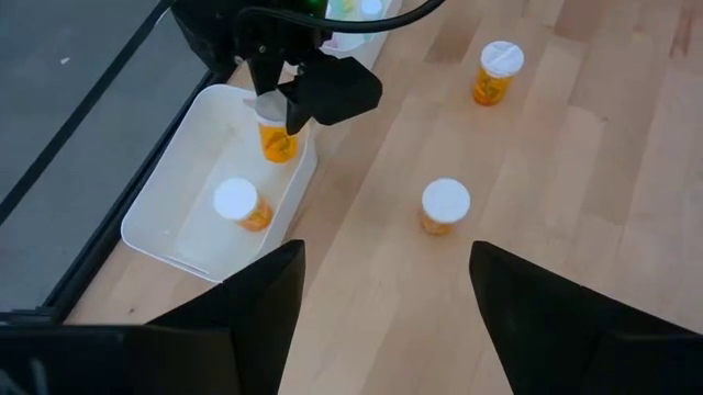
Say which is more distant from the camera: the orange medicine bottle seen at (278, 140) or point (379, 160).
=> point (379, 160)
i need the depth for point (576, 260)
Write numbers in words.
=> thirty-eight centimetres
depth of point (674, 309)
Write numbers in words.
=> thirty-six centimetres
Which is farther away in this picture, point (259, 324) or point (368, 371)?
=> point (368, 371)
The orange medicine bottle seen at (278, 140) is how far from point (379, 160)? Write numbers in words.
=> thirteen centimetres
